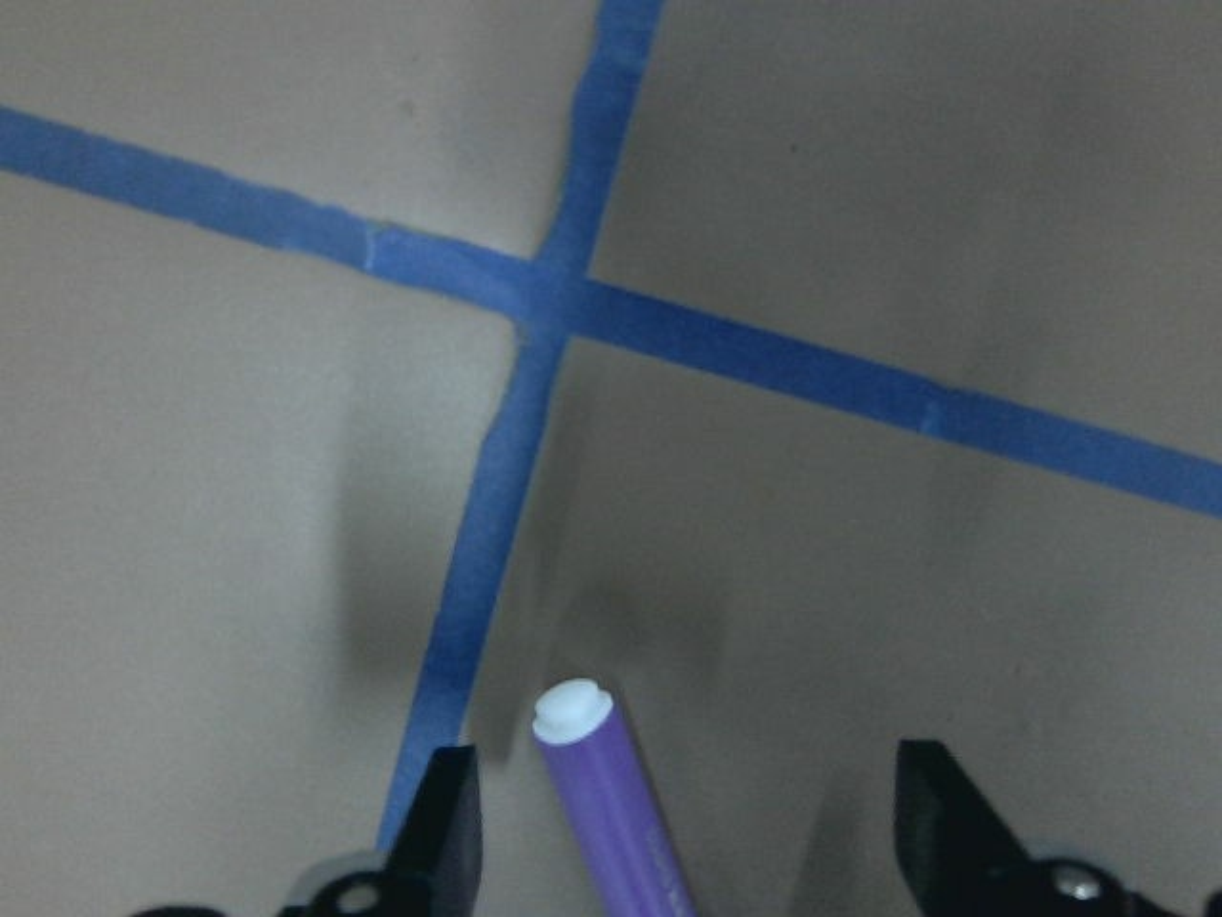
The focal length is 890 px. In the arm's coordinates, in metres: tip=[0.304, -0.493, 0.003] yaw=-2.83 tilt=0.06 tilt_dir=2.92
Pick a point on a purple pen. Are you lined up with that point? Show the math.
Purple pen: pixel (613, 810)
Spot straight below the gripper: (677, 748)
Offset right in the picture ≈ -0.013 m
Offset up in the picture ≈ -0.007 m
Picture right, in the arm's axes = (cos(yaw), sin(yaw)) = (cos(-2.83), sin(-2.83)) = (-0.952, -0.307)
Picture up, in the arm's axes = (-sin(yaw), cos(yaw)) = (0.307, -0.952)
Move = offset right × picture right + offset up × picture up = -0.013 × (-0.952, -0.307) + (-0.007) × (0.307, -0.952) = (0.010, 0.011) m
Target = tip + move = (0.304, -0.493) + (0.010, 0.011) = (0.314, -0.482) m
Length of the move = √(0.010² + 0.011²) = 0.015 m
Lined up (within 0.02 m)? 0.015 < 0.02, so yes
